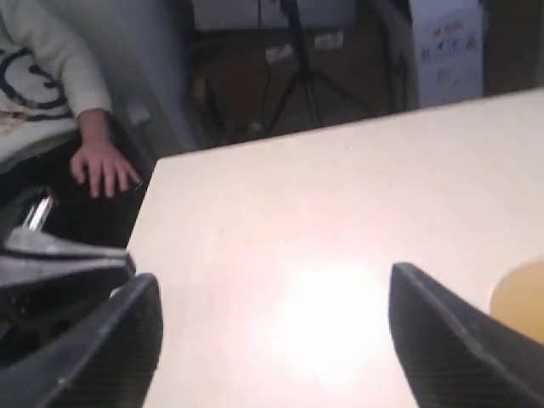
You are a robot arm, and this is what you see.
Prompt: Is the surface at (274, 81) or is the surface at (294, 367) the farther one from the camera? Tell me briefly.
Response: The surface at (274, 81) is the farther one.

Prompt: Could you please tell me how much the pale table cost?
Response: Sorry, the photo can't show that.

Prompt: Which lies at the greater depth: the surface at (376, 216) or the surface at (14, 262)? Tell me briefly.
Response: That would be the surface at (376, 216).

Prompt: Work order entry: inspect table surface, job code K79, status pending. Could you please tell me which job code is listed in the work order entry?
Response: The job code listed is K79.

Prompt: I'm trying to figure out if the surface at (184, 307) or the surface at (536, 70) is closer to the camera. Which? Tell me briefly.
Response: The surface at (184, 307) is closest.

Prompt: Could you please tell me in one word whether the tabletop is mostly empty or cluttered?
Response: Empty

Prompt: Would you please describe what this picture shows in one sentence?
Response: A blurry view shows a pale table with dark gripper fingers at the bottom, part of a rounded tan object at the right edge, a person's hand and sleeve at the upper left, and a stand with splayed legs in the background.

Prompt: What distance is the tripod at (306, 71) from the camera at, in millimeters? Roughly is fine. Tell me briefly.
Response: 1347 millimetres or so.

